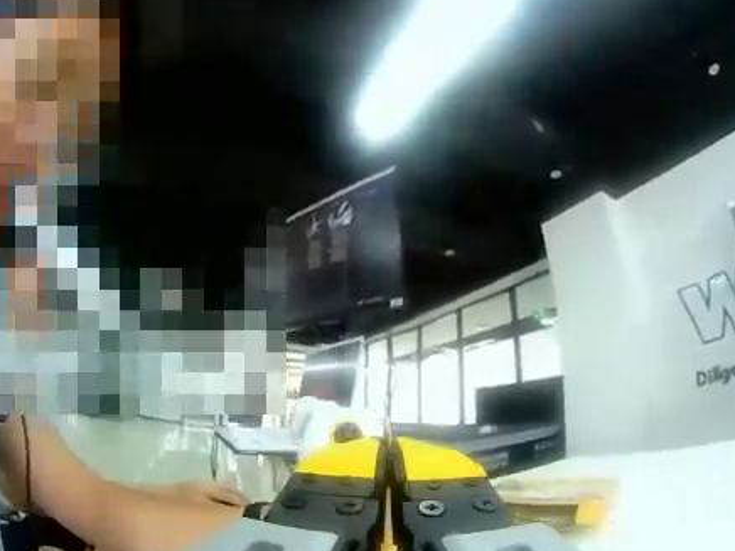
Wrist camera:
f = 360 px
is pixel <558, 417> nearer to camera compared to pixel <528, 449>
No

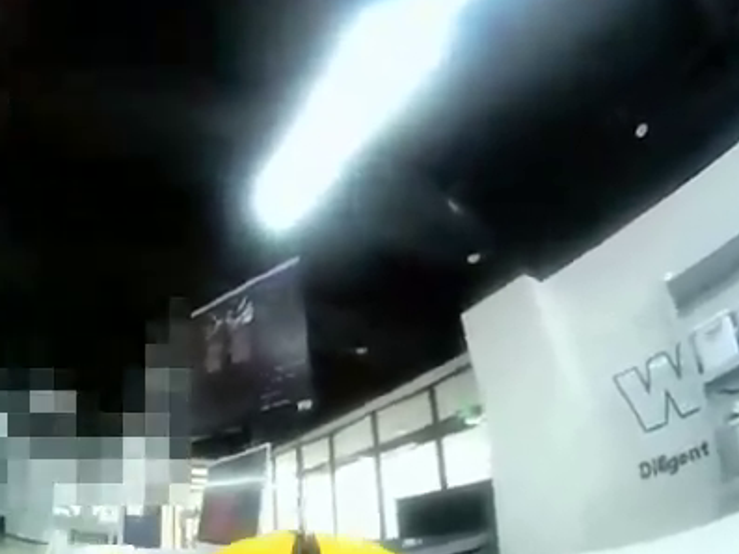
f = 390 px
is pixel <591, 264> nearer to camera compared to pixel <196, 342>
No

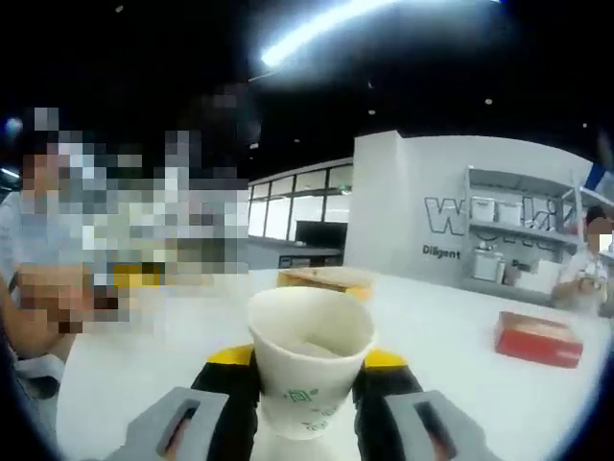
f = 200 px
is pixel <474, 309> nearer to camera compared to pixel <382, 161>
Yes

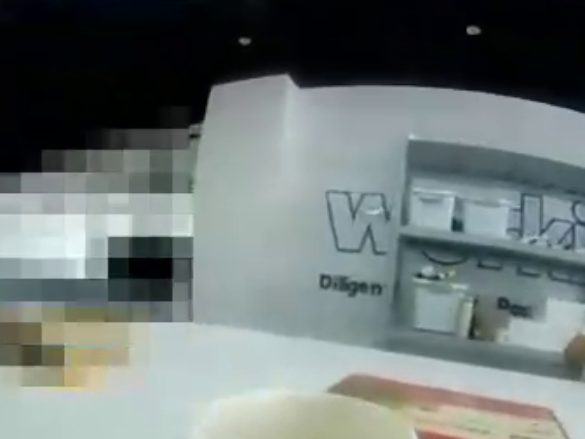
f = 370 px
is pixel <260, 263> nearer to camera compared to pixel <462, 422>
No

